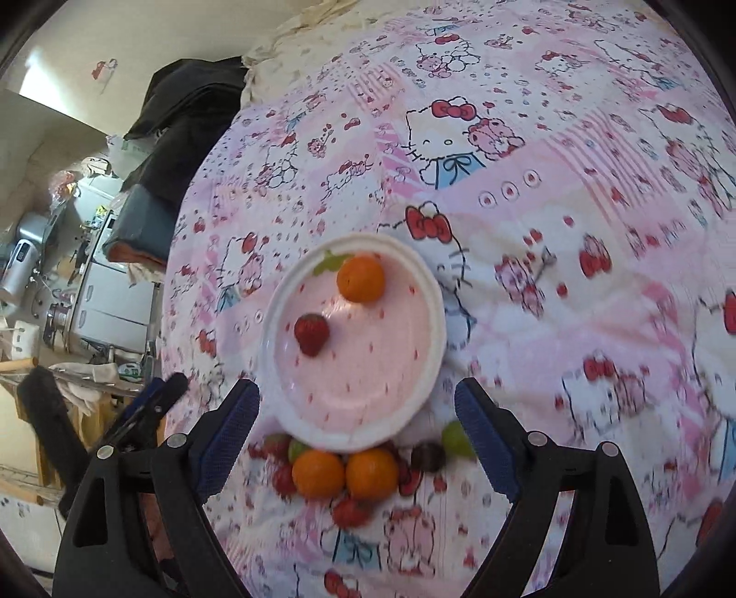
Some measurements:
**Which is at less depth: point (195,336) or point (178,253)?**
point (195,336)

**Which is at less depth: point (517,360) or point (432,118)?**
point (517,360)

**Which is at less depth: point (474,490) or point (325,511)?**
point (474,490)

